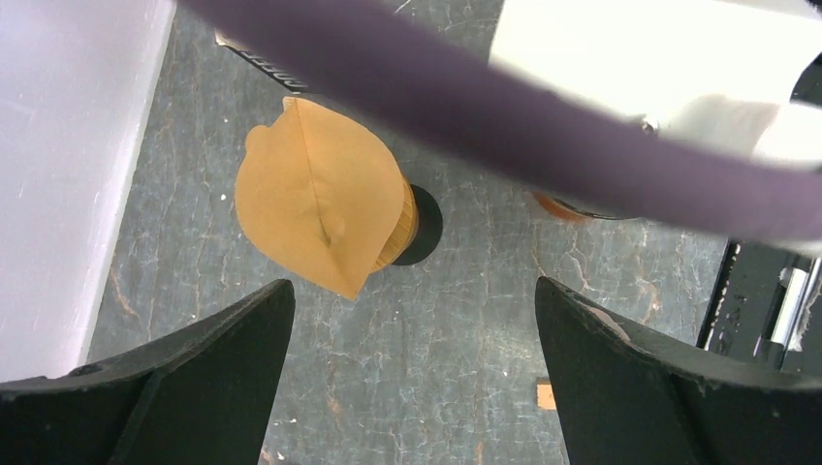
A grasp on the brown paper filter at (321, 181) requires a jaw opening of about 10.2 centimetres.
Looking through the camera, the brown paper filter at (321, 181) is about 30.0 centimetres away.
